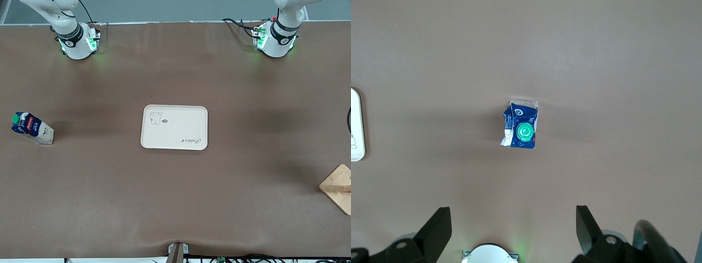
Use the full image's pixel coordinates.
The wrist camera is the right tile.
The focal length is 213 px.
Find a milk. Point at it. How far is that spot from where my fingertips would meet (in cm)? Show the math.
Where the fingertips would meet: pixel (513, 209), depth ~ 16.4 cm
Milk: pixel (521, 128), depth ~ 39.7 cm
Forward = object depth - fingertip depth = 39.7 - 16.4 = 23.3 cm
Right of the fingertips ~ 0.0 cm
Down from the fingertips ~ -6.6 cm
Distance = sqrt(forward**2 + right**2 + down**2) = sqrt(23.3**2 + 0.0**2 + (-6.6)**2) = 24.2 cm
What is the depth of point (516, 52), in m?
0.558
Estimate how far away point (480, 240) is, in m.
0.696
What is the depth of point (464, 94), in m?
0.586
